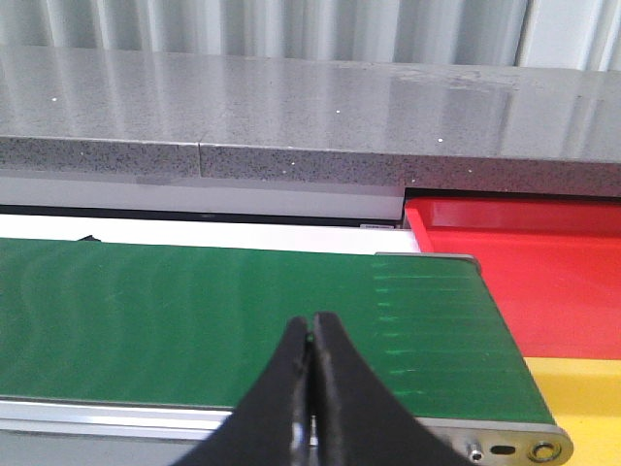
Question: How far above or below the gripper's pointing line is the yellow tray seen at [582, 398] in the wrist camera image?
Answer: down 14.9 cm

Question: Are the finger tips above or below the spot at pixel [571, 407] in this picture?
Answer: above

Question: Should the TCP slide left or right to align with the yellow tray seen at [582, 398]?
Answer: right

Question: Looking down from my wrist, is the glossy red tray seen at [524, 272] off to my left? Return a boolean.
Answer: false

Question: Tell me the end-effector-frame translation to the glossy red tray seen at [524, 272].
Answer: right 20.7 cm, down 14.1 cm, forward 32.8 cm

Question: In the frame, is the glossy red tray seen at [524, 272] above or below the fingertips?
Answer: above

